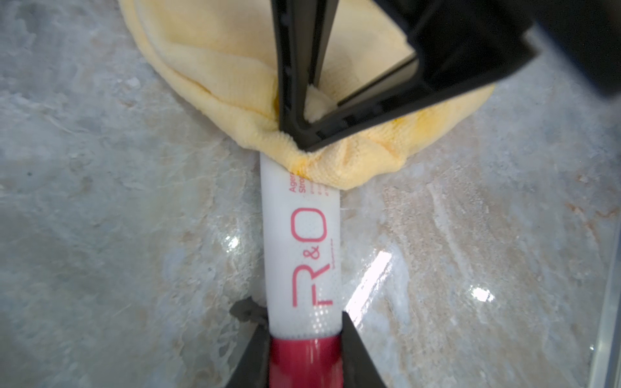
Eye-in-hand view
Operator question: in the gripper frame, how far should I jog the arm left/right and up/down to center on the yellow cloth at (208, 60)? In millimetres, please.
left by 46 and up by 95

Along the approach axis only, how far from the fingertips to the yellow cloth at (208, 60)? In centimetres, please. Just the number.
5.3

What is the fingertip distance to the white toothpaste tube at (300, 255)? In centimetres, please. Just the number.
3.3

